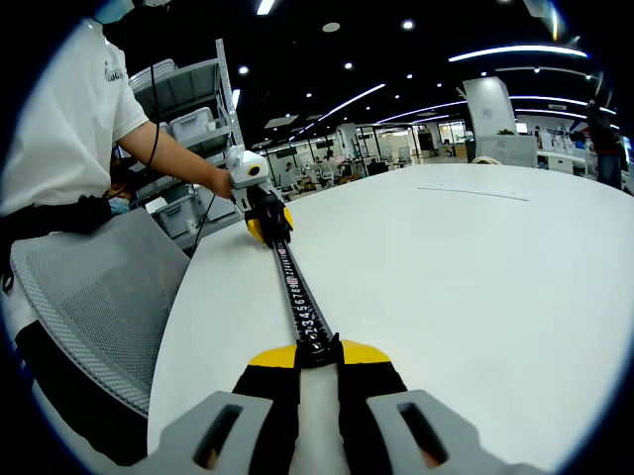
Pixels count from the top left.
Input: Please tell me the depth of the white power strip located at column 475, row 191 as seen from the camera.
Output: 0.36m.
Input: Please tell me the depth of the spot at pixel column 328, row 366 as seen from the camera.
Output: 0.11m.
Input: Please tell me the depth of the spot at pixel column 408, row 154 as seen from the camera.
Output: 4.88m.
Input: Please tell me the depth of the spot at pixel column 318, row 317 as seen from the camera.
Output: 0.15m.
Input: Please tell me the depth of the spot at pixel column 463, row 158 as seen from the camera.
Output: 4.36m.
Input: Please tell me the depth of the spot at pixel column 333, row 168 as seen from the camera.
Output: 5.30m.
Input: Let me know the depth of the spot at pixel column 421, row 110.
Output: 4.61m.
